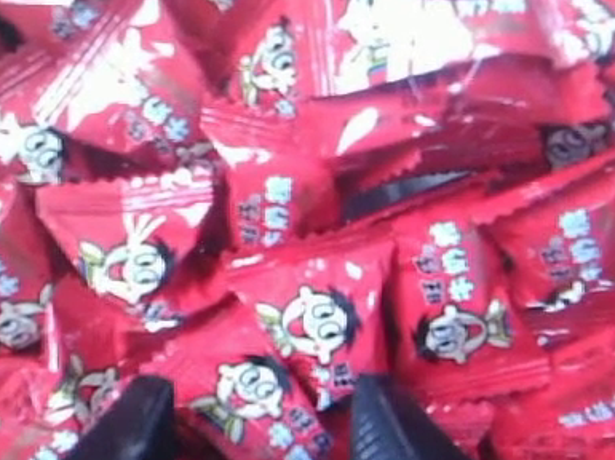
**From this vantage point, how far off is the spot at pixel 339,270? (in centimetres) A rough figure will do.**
13 cm

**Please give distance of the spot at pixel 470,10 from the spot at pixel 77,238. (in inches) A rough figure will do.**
3 in

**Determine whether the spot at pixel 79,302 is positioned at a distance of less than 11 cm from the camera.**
no

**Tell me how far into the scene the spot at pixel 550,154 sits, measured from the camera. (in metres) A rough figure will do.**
0.14 m

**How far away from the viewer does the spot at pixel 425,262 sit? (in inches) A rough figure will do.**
5 in

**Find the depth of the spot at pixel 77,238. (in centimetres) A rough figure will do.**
13 cm

